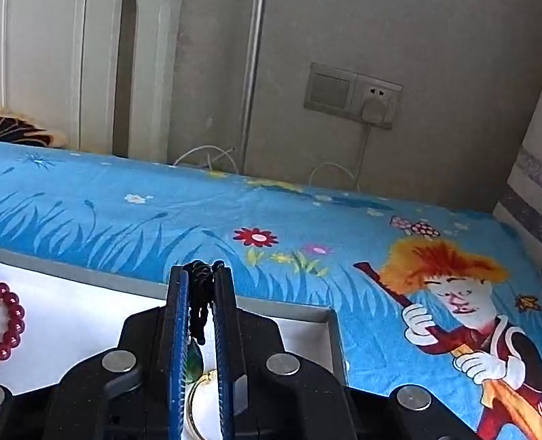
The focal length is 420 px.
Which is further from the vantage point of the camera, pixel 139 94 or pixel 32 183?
pixel 139 94

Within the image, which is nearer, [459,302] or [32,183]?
[459,302]

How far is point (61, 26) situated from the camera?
2.407ft

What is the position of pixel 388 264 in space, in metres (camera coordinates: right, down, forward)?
(0.115, 0.044, 0.394)

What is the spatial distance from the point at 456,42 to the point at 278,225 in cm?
52.9

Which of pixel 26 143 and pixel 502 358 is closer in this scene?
pixel 502 358

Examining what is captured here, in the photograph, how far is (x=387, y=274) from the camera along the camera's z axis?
0.38m

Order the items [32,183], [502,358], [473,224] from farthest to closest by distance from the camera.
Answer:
[473,224], [32,183], [502,358]

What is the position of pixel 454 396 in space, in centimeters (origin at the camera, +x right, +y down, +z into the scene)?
(13.4, 12.6, 26.0)

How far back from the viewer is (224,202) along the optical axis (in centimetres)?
43.8

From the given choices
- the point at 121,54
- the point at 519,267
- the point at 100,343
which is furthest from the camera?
the point at 121,54

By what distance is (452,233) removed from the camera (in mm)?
474

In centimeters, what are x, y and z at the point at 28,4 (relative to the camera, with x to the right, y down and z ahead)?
(-52.1, -47.4, 72.0)

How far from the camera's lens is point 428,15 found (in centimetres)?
65.7

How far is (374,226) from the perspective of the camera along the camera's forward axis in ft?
1.48

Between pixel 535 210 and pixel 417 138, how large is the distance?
31.6 centimetres

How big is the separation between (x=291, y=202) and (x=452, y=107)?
1.494 ft

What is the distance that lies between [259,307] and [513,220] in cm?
45.2

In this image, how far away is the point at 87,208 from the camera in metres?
0.38

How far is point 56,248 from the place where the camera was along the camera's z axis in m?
0.32

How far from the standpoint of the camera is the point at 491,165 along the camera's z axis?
75.3 centimetres

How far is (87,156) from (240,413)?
0.46 metres

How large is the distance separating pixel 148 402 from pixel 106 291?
21.4cm
